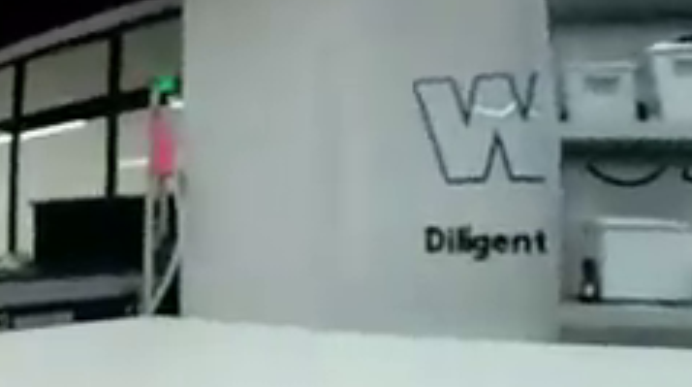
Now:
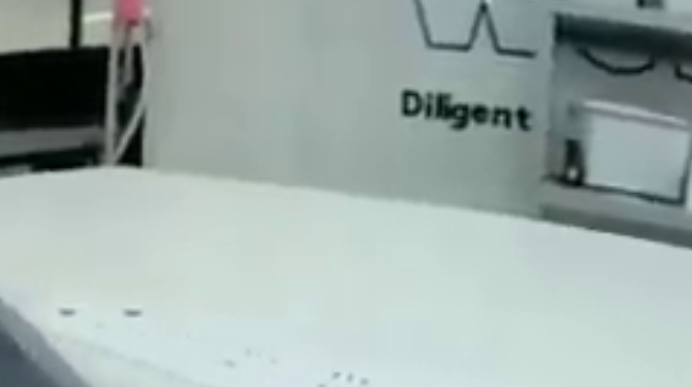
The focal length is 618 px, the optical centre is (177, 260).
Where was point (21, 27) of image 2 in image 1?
[59, 174]
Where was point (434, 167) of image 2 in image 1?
[458, 301]
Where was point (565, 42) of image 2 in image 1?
[574, 162]
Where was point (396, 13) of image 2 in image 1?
[414, 152]
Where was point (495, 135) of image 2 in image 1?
[515, 262]
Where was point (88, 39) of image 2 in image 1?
[123, 187]
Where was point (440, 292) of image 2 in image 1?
out of view
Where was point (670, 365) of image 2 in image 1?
out of view
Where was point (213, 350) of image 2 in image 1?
out of view
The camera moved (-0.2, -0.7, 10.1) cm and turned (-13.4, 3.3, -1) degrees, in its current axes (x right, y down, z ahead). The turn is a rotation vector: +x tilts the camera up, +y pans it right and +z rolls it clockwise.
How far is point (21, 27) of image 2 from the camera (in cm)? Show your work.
Match in image 1: (59, 174)
Lens distortion: too large to triangulate
Estimated depth ≈ 397.0 cm
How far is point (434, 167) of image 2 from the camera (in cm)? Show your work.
Match in image 1: (458, 301)
Lens distortion: too large to triangulate
Estimated depth ≈ 231.3 cm
